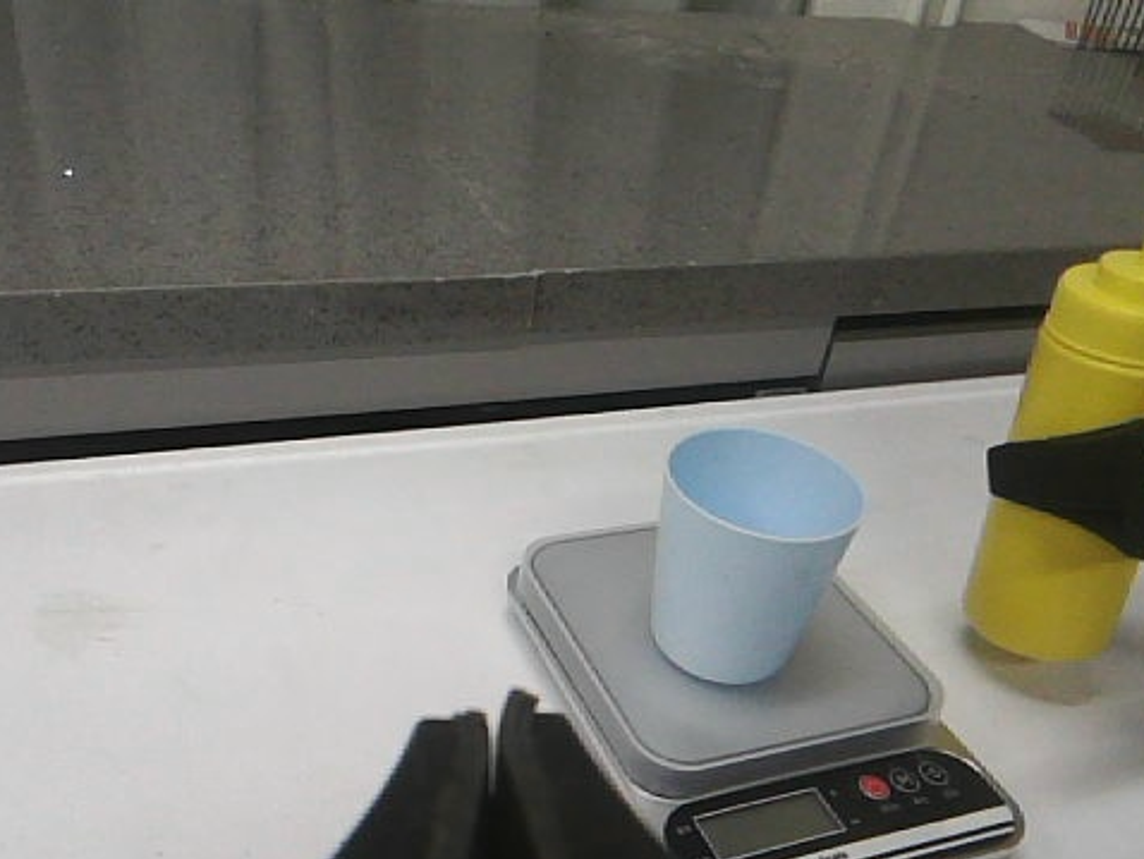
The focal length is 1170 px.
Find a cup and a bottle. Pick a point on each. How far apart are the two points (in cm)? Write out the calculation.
Cup: at (745, 587), depth ≈ 42.9 cm
Bottle: at (1135, 324), depth ≈ 43.5 cm
Offset in the image plane ≈ 17.3 cm
Depth offset = 43.5 - 42.9 = 0.6 cm
Total distance = sqrt(offset in the image plane^2 + depth offset^2) = sqrt(17.3^2 + 0.6^2) = 17.3 cm
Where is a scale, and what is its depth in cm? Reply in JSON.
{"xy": [814, 795], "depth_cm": 44.8}
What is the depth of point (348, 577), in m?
0.562
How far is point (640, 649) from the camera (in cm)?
48.4
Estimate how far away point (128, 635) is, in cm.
51.3
